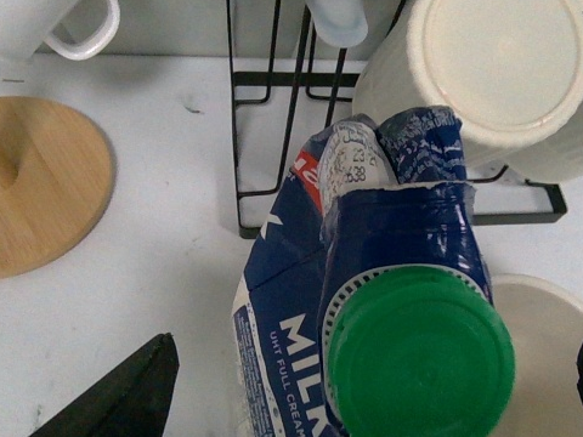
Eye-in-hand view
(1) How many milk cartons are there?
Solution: Just one.
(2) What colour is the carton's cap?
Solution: The cap is green.
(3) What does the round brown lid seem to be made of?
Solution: It seems to be made of wood.
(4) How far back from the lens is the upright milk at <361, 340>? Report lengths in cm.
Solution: about 6.8 centimetres
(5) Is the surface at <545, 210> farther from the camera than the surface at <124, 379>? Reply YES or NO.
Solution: YES
